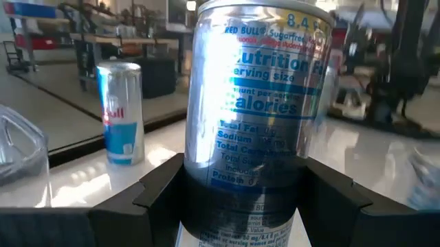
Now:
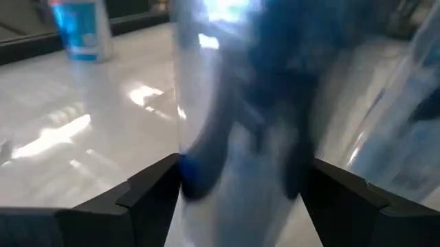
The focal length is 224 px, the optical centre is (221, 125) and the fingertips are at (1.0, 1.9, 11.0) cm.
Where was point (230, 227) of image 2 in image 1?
out of view
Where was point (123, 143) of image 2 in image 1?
out of view
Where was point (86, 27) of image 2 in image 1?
[127, 139]
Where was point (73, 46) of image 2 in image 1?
[115, 154]
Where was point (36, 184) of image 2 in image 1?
out of view
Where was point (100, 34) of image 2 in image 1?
[136, 144]
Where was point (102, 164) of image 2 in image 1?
out of view
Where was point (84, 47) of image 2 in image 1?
[123, 154]
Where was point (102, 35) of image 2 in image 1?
[138, 146]
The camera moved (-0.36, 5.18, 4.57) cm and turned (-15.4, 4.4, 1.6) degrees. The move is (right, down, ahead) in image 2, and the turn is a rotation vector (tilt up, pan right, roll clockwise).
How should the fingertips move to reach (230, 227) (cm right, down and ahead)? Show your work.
In image 1: out of view, so can't triangulate
Depth by eye ≈ 9.2 cm
Right of the camera = (x − centre x) × depth ÷ focal length = (230 − 221) × 9.2 ÷ 224 = 0.4 cm
Down from the camera = (y − centre y) × depth ÷ focal length = (227 − 125) × 9.2 ÷ 224 = 4.2 cm
From the fingertips = (right, down, depth) − fingertips = (0.4, 4.2, 9.2) − (1.0, 1.9, 11.0) = (-0.6, 2.3, -1.8) cm
If I closed now, would that point be between the fingertips? maybe
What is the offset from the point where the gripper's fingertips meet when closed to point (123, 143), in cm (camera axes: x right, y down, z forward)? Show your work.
In image 1: out of view, so can't triangulate
Depth by eye ≈ 16.8 cm
Right of the camera = (x − centre x) × depth ÷ focal length = (123 − 221) × 16.8 ÷ 224 = -7.4 cm
Down from the camera = (y − centre y) × depth ÷ focal length = (143 − 125) × 16.8 ÷ 224 = 1.4 cm
From the fingertips = (right, down, depth) − fingertips = (-7.4, 1.4, 16.8) − (1.0, 1.9, 11.0) = (-8.4, -0.5, 5.8) cm
If I closed now, would that point be between the fingertips? no
